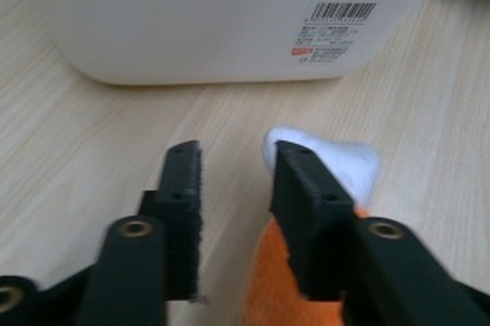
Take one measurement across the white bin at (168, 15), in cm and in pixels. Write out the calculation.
Physical size ~ 14.9 cm
Edge pixels: (45, 16), (403, 16)
Size in the image = 403 - 45 = 358 px
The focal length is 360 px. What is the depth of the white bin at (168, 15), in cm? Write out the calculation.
Distance = focal length * physical size / size in the image = 360 * 14.9 / 358 = 15.0 cm
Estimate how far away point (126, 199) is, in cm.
16.7
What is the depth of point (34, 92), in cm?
18.8
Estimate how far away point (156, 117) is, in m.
0.186
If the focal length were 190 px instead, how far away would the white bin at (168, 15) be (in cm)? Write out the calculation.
Distance = focal length * physical size / size in the image = 190 * 14.9 / 358 = 7.9 cm
